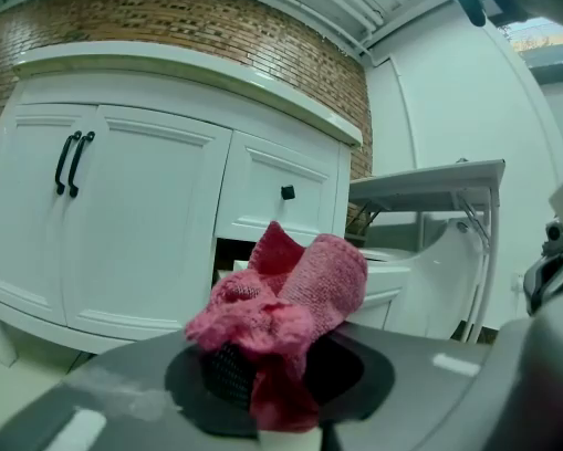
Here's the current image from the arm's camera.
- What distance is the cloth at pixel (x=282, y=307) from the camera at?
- 68 millimetres
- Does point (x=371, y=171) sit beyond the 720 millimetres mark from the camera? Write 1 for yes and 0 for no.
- 1
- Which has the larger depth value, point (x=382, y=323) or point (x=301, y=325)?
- point (x=382, y=323)
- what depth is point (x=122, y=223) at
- 216 millimetres
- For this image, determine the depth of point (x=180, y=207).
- 267 millimetres
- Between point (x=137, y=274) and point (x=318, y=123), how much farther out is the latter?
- 169 millimetres
